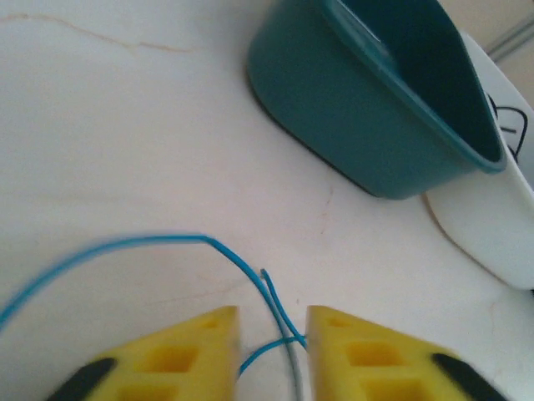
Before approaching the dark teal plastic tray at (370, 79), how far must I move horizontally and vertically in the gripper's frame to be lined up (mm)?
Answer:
41 millimeters right; 58 millimeters up
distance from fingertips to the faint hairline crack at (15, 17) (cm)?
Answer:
14.1 centimeters
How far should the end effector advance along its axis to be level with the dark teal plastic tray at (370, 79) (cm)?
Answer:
7.7 centimeters
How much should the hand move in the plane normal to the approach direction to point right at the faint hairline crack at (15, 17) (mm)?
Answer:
95 millimeters left; 81 millimeters up
